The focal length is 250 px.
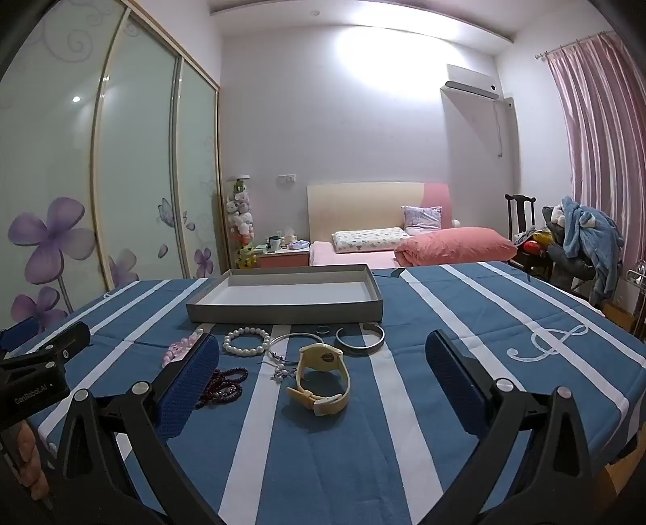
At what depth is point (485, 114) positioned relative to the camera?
2148 millimetres

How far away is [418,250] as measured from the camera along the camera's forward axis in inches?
50.42

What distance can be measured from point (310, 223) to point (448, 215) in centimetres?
142.7

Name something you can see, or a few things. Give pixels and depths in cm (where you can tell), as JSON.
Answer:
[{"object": "silver cuff", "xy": [360, 338], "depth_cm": 32.5}, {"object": "thin silver bangle", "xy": [295, 341]}, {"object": "yellow watch", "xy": [323, 380], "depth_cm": 24.8}, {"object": "white pearl bracelet", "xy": [246, 341]}, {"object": "dark red bead strand", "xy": [224, 386]}, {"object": "empty grey tray", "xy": [283, 313], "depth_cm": 36.5}]

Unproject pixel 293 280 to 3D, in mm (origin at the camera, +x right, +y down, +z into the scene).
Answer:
(-66, 40, 554)

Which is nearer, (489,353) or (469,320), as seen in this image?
(489,353)

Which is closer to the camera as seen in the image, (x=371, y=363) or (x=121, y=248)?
(x=371, y=363)

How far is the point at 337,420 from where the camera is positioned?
19.2 cm

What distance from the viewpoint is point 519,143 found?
2095 millimetres

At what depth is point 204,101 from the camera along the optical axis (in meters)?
1.776

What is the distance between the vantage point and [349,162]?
230.2 centimetres

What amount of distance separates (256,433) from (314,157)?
7.917 feet

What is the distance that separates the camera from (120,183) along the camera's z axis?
92.7 cm

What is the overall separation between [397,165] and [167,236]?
2.155 meters

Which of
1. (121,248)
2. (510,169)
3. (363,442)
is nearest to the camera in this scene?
(363,442)

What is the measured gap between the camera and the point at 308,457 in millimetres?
152

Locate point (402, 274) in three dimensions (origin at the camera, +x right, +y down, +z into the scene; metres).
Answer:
(0.187, 0.028, 0.571)

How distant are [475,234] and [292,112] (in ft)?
6.576
